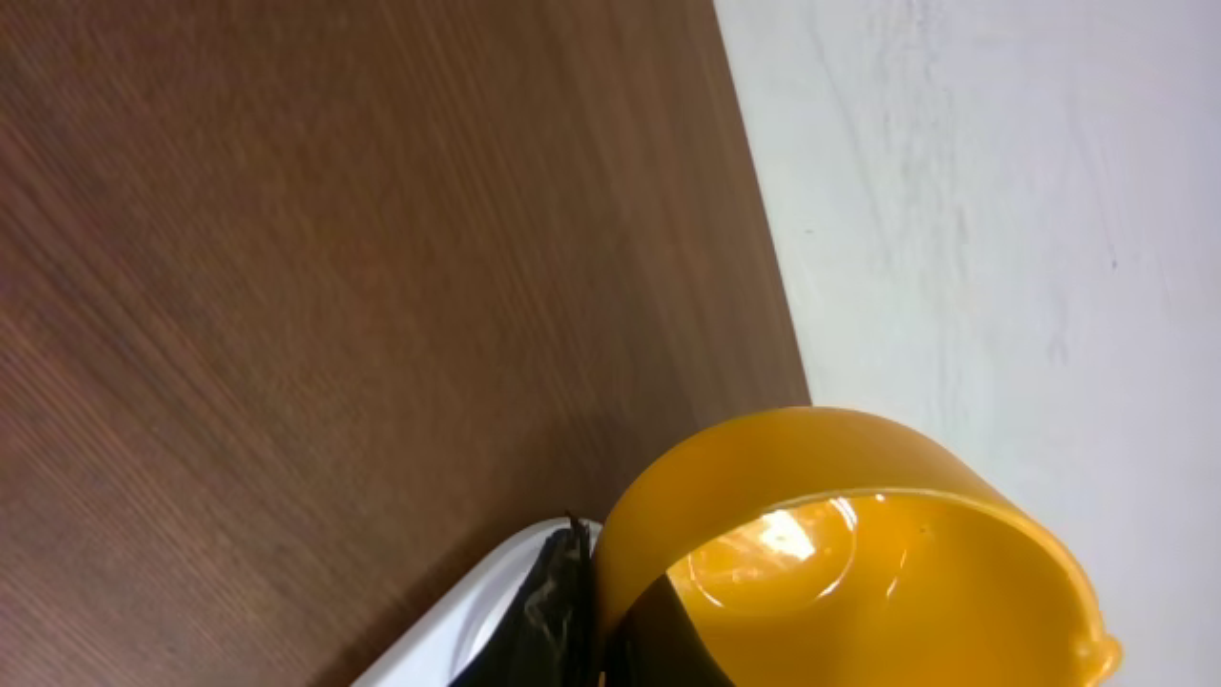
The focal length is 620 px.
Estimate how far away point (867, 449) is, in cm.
8.8
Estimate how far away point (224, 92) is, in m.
0.249
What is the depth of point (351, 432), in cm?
29.7
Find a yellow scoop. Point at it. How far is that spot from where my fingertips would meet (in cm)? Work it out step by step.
Where the fingertips would meet: pixel (605, 563), depth ~ 9.5 cm
Yellow scoop: pixel (863, 571), depth ~ 12.0 cm
Ahead = object depth - fingertip depth = 12.0 - 9.5 = 2.5 cm
Right of the fingertips ~ 5.0 cm
Down from the fingertips ~ 1.1 cm
Distance = sqrt(ahead**2 + right**2 + down**2) = sqrt(2.5**2 + 5.0**2 + 1.1**2) = 5.7 cm
